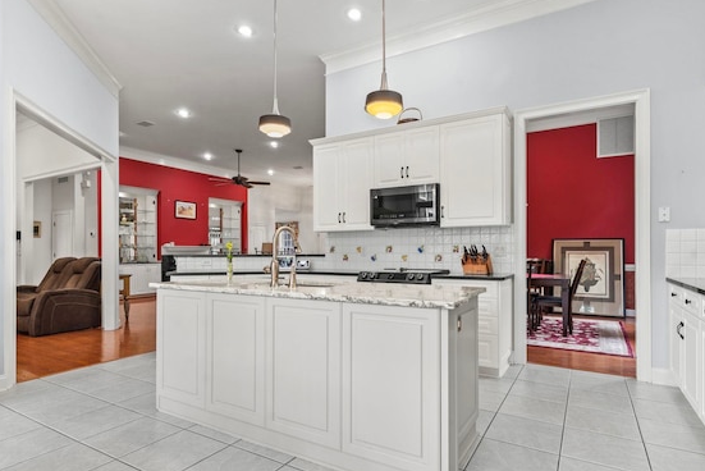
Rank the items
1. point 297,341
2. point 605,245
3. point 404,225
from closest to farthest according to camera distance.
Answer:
point 297,341 → point 404,225 → point 605,245

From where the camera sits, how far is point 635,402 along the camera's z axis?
274cm

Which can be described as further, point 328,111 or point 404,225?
point 328,111

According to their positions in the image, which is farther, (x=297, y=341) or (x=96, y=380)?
(x=96, y=380)

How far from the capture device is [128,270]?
8647 mm

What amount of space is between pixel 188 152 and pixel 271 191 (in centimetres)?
355

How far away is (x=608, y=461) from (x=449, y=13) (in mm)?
3818

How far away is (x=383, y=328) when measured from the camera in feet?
5.97

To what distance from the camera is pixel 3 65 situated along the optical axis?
3.27 m

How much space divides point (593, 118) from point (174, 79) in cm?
493

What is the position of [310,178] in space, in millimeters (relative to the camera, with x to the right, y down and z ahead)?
(-1254, -1703, 12417)

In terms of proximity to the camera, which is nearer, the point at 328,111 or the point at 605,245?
the point at 328,111

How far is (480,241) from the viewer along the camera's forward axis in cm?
393

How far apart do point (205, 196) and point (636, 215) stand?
9.46m

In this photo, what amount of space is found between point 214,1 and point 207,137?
15.0ft

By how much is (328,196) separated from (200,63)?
7.45ft

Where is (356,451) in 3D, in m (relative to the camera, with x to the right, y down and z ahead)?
(0.02, 1.00, 1.88)

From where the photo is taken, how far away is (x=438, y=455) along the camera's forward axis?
1669mm

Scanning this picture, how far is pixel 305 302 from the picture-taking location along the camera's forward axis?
2.05m

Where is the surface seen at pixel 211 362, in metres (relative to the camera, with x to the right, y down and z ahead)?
(-0.82, 0.75, 2.42)

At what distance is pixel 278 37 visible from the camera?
14.3 ft

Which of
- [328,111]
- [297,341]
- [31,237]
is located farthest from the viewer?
[31,237]

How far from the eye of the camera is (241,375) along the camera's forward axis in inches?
90.0
